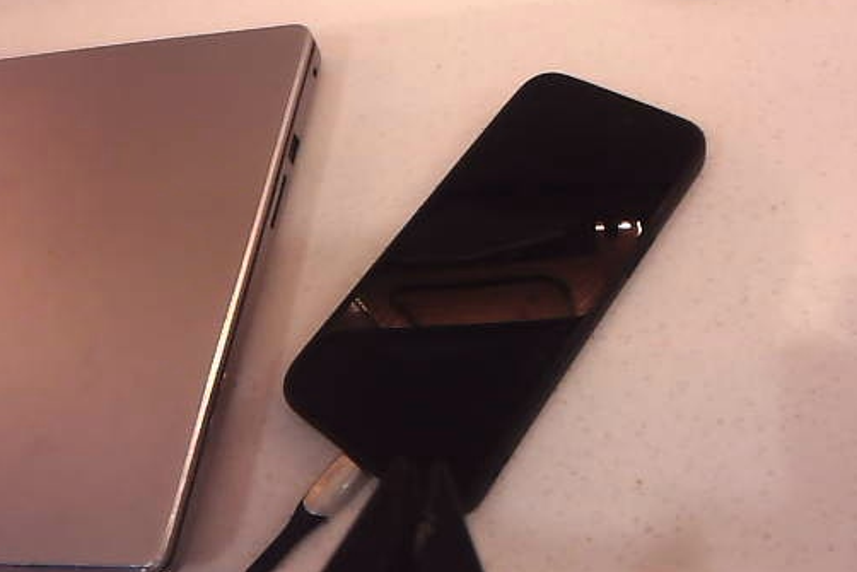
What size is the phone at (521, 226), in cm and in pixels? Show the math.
Actual size ~ 16.3 cm
Endpoints: (363, 467), (610, 93)
Size in the image = sqrt((610 - 363)**2 + (467 - 93)**2) = 448 px
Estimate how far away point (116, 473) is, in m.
0.241
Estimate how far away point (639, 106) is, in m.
0.297
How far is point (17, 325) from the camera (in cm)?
28.3
